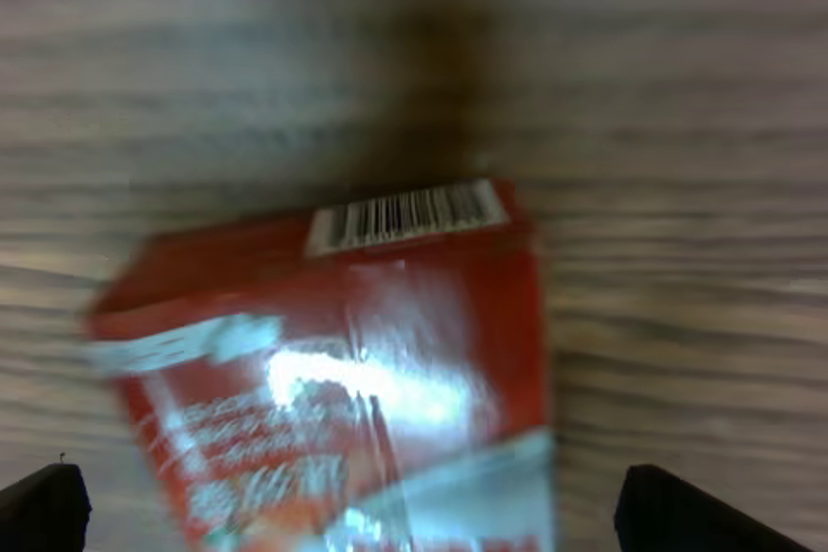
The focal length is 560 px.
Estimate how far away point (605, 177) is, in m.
0.10
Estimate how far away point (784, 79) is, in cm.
9.4
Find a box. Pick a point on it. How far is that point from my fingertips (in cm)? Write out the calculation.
Where the fingertips would meet: pixel (343, 496), depth ≈ 9.5 cm
Box: pixel (317, 348), depth ≈ 8.5 cm
Forward = object depth - fingertip depth = 8.5 - 9.5 = -1.0 cm
Right of the fingertips ≈ -0.4 cm
Down from the fingertips ≈ -2.6 cm
Distance = sqrt(forward^2 + right^2 + down^2) = sqrt((-1.0)^2 + (-0.4)^2 + (-2.6)^2) = 2.8 cm
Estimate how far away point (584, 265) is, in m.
0.11
